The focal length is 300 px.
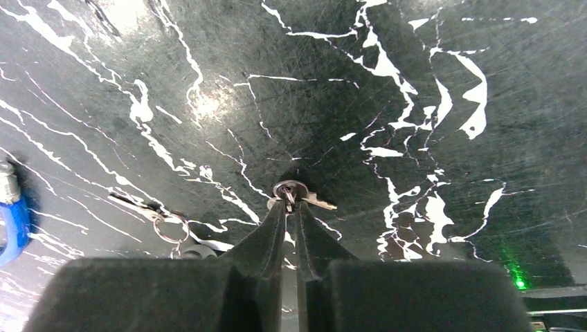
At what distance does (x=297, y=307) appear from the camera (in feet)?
0.169

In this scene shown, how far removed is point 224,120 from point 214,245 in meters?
0.104

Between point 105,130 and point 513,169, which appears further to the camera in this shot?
point 105,130

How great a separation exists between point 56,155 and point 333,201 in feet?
0.483

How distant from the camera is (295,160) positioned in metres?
0.132

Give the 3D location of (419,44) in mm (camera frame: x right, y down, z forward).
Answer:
(38, -38, 90)

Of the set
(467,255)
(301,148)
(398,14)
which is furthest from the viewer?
(467,255)

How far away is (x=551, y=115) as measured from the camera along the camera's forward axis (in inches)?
3.91

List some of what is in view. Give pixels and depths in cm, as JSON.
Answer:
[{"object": "key", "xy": [318, 202], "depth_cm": 14.9}]

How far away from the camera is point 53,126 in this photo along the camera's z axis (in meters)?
0.142

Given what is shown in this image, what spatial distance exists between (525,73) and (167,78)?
12.1 centimetres

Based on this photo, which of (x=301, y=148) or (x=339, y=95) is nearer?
(x=339, y=95)

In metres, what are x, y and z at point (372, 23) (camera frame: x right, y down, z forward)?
(0.023, -0.043, 0.088)

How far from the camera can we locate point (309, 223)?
0.365ft

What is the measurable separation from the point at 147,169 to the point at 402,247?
0.469 feet

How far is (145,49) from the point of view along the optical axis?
0.106 metres

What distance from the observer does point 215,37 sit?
0.325ft

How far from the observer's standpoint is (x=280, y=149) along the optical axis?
0.129 m
